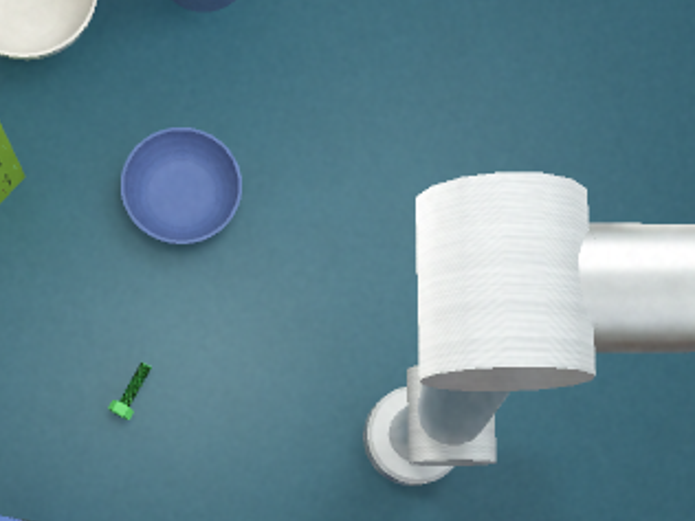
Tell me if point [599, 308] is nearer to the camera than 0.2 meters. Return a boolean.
False
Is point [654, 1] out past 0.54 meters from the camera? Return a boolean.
True
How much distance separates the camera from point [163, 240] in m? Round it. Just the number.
1.02
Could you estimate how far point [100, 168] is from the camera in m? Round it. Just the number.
1.06
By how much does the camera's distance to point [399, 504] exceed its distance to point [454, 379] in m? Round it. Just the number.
0.59
